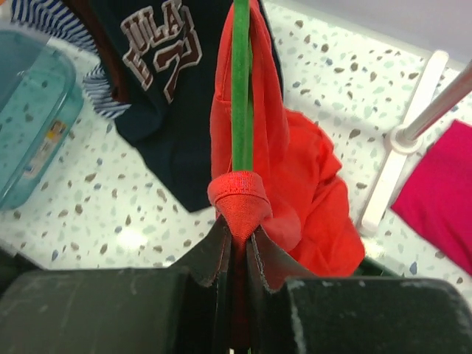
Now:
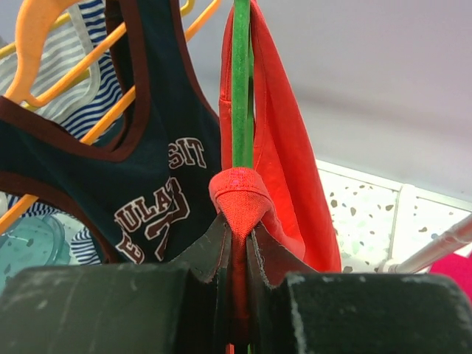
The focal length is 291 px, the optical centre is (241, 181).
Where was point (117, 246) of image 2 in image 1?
[125, 57]
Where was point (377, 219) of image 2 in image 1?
[397, 86]
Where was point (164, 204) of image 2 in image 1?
[174, 26]
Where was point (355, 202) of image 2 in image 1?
[377, 67]
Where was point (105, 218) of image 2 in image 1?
[113, 23]
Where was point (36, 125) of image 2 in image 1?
out of view
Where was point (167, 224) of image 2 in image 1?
[176, 56]
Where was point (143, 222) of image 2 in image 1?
[152, 46]
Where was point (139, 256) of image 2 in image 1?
[147, 75]
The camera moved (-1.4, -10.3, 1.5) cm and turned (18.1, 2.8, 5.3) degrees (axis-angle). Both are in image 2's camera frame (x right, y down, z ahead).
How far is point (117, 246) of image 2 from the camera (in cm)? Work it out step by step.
Match in image 1: (125, 57)
Lens distortion: small
Corrected for the turn = (125, 57) rotated by (-18.1, -2.8, -5.3) degrees = (111, 165)
Parallax in y = 165 - 246 = -81 px
Pixels from centre = 165 - 181 = -16 px
Depth = (focal length * move down - pixels from centre * move ahead) / parallax = (291 * (-10.3) - (-16) * 1.5) / (-81) = (-2997.3 - (-24)) / (-81) = -2973.3 / (-81) = 36.7 cm
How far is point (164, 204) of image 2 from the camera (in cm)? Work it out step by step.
Match in image 1: (174, 26)
Lens distortion: small
Corrected for the turn = (174, 26) rotated by (-18.1, -2.8, -5.3) degrees = (158, 135)
Parallax in y = 135 - 204 = -69 px
Pixels from centre = 135 - 181 = -46 px
Depth = (focal length * move down - pixels from centre * move ahead) / parallax = (291 * (-10.3) - (-46) * 1.5) / (-69) = (-2997.3 - (-69)) / (-69) = -2928.3 / (-69) = 42.4 cm
